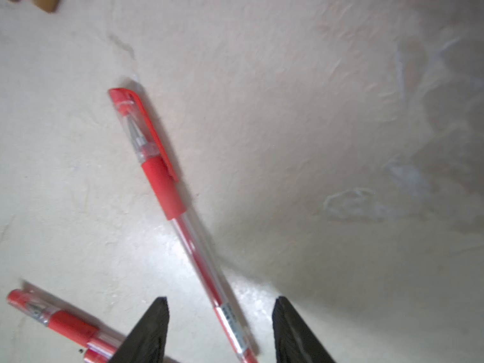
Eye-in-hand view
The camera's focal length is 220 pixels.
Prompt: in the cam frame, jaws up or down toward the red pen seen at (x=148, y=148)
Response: Up

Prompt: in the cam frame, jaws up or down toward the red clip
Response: Up

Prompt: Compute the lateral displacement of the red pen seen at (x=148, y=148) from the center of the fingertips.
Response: Left 3.4 cm

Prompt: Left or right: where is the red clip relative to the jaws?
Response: Left

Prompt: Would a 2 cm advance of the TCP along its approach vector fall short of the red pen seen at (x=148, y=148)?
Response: Yes

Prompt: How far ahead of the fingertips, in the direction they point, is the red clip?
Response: Around 5.1 cm

